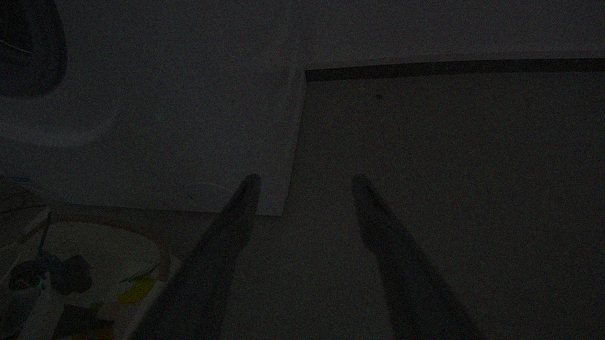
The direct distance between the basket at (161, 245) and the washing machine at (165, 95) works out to 19 centimetres.
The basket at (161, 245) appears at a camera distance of 30 centimetres.
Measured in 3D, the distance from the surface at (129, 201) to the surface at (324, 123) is 50 centimetres.
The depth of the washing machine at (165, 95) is 24 centimetres.
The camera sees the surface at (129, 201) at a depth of 48 centimetres.
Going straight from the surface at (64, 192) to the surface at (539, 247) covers 94 centimetres.
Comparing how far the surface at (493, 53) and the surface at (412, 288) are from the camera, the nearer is the surface at (412, 288).
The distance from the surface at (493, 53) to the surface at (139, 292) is 97 centimetres.
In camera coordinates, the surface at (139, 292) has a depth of 35 centimetres.
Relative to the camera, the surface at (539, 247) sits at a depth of 37 centimetres.
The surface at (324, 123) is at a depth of 64 centimetres.
